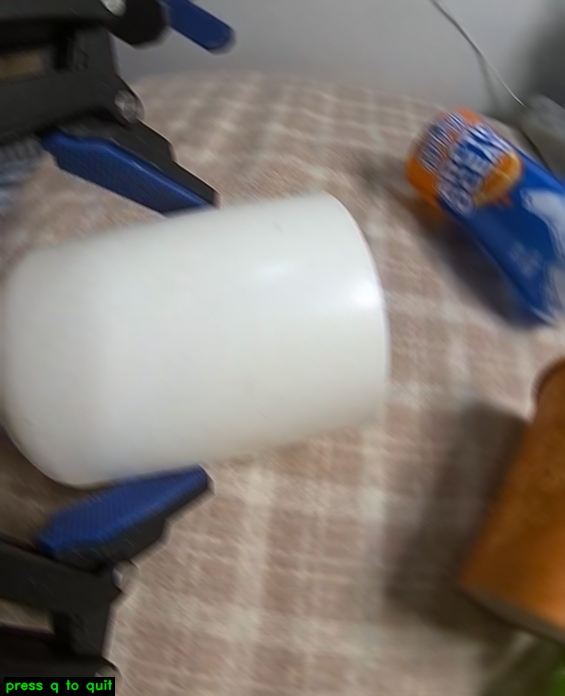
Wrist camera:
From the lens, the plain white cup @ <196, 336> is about 8.0 centimetres away.
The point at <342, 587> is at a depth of 11.1 centimetres.
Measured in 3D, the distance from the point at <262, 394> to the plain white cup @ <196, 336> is 1.9 centimetres.
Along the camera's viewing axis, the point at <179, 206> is 10.4 centimetres out.
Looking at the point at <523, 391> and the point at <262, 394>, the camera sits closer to the point at <262, 394>.
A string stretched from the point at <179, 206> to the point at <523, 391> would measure 15.9 centimetres.
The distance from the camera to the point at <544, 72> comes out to 31.3 centimetres.
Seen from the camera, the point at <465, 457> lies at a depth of 13.8 centimetres.
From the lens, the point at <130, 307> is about 8.0 centimetres away.
